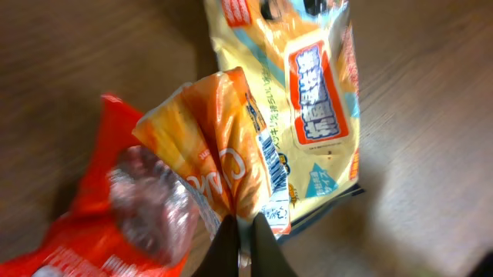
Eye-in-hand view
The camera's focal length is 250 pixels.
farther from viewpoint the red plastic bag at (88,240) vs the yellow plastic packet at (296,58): yellow plastic packet
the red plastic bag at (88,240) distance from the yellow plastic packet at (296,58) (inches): 8
